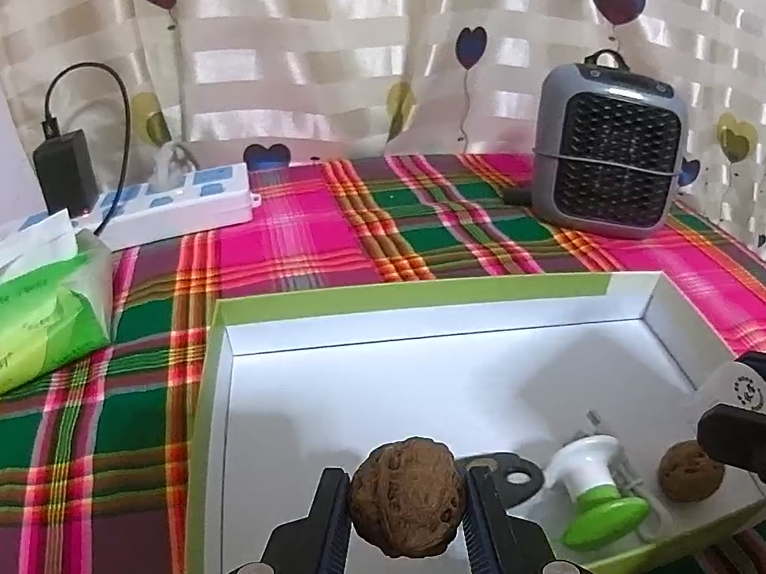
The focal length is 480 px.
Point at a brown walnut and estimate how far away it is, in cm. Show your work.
Location: (406, 506)
Edges: (348, 497), (465, 497)
Size in pixels = 465 − 348 = 117 px
True size ≈ 2.7 cm
Depth = focal length × true size / size in pixels = 480 × 2.7 / 117 = 11.1 cm
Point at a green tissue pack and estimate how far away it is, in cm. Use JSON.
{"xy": [11, 321], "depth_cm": 20.1}
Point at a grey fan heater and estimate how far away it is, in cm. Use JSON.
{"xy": [609, 160], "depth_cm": 31.3}
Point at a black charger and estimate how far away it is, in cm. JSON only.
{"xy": [65, 168], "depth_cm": 28.4}
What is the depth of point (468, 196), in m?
0.400
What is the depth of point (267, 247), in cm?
32.4
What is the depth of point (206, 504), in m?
0.151
